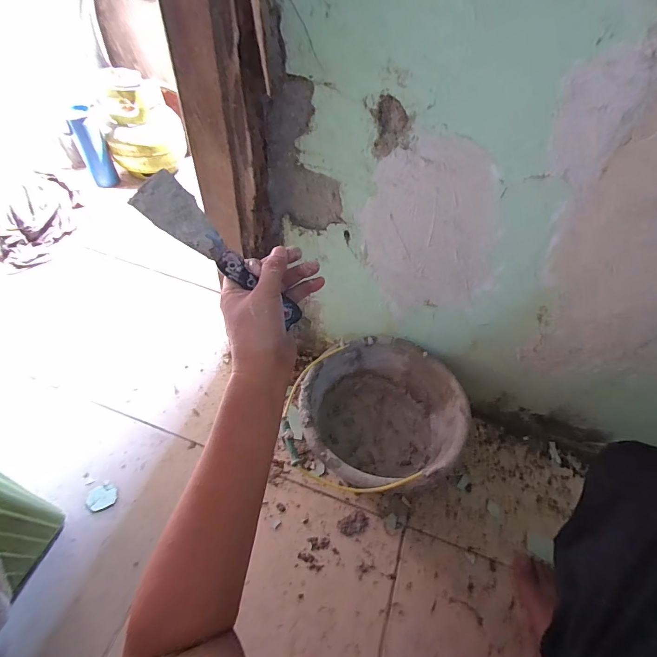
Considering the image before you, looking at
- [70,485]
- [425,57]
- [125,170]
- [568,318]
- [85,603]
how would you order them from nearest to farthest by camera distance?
1. [425,57]
2. [568,318]
3. [85,603]
4. [70,485]
5. [125,170]

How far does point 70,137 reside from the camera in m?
1.267

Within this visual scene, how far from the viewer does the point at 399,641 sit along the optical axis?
1.946 ft

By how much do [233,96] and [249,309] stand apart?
277mm

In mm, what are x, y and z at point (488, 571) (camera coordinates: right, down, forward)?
(296, 450, 659)

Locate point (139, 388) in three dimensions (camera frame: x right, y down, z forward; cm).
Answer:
(-47.6, 15.2, 89.6)

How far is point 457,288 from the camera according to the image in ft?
1.889

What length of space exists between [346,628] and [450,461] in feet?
1.106

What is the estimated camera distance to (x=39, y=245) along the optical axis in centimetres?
108.7

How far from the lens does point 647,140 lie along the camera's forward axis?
1.172ft

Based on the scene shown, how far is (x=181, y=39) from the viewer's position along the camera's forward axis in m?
0.388

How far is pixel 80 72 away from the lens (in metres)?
1.303

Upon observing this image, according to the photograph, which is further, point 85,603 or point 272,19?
point 85,603

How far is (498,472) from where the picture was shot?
0.766m

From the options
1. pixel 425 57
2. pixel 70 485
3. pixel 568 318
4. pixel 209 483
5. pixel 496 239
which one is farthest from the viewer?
pixel 70 485

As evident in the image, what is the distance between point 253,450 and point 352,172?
0.380 metres

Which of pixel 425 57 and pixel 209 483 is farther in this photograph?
pixel 425 57

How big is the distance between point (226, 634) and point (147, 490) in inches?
20.18

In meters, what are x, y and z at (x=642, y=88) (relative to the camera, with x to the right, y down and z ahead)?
(0.293, -0.224, 0.332)

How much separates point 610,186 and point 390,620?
724 mm

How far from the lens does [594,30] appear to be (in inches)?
12.53

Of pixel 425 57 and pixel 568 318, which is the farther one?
pixel 568 318

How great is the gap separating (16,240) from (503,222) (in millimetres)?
1315
